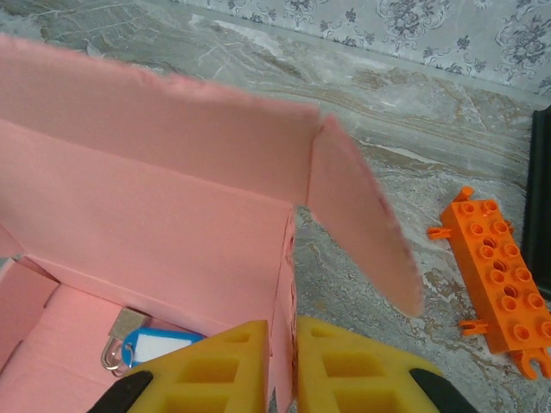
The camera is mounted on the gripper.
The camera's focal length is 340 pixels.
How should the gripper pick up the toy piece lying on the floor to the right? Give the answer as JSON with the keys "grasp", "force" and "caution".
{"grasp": "pinch across the two long sides of the body", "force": "gentle but firm", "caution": "avoid pulling on the small clips that stick out"}

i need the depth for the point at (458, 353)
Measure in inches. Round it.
8 inches

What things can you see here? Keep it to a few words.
Pink box, padlock, blue key tag, orange toy brick, yellow gripper fingers, black object at the edge

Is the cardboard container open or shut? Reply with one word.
Open

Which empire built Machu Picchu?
Machu Picchu was built by the Inca Empire.

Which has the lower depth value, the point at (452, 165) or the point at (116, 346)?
the point at (116, 346)

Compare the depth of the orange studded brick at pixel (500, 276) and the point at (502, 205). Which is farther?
the point at (502, 205)

